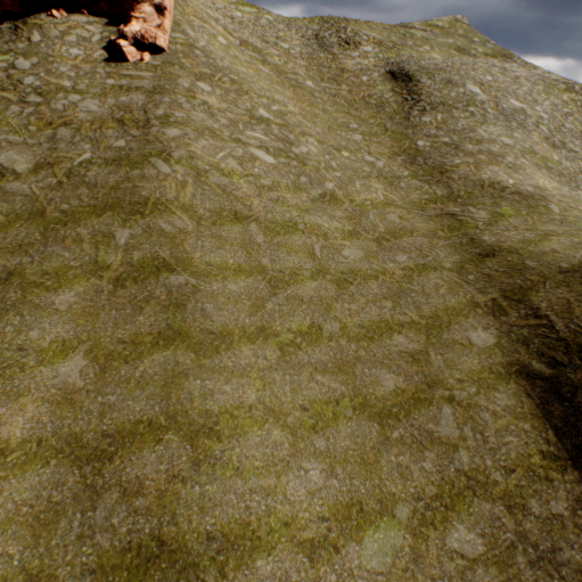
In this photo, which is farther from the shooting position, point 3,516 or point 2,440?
point 2,440

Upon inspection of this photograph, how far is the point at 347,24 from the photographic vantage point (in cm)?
4371

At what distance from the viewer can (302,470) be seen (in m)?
11.5

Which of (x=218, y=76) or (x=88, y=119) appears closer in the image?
(x=88, y=119)

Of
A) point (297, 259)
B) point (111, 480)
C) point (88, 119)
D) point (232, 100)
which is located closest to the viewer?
point (111, 480)

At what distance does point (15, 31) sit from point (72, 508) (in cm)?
2738

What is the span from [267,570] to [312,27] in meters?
51.1

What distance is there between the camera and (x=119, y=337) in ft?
44.3

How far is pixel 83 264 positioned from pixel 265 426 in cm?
946

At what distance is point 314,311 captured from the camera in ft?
50.2

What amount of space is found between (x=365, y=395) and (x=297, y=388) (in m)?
2.44

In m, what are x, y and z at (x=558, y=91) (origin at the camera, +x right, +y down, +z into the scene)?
(30.16, -22.45, 37.26)

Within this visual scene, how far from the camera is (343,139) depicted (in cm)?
2592

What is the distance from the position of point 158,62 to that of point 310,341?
20781 mm

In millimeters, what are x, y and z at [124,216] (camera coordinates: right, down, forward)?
(-7099, -3253, 16035)

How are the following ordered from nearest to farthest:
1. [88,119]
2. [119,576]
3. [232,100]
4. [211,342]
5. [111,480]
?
[119,576] < [111,480] < [211,342] < [88,119] < [232,100]

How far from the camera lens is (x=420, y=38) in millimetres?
46975

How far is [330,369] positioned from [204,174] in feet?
37.5

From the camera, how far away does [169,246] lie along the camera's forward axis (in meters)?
15.6

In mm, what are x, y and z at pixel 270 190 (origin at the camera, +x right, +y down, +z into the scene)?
(-1054, -5442, 19339)

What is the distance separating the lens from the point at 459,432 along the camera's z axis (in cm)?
1240

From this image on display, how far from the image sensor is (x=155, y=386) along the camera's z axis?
12.5 m
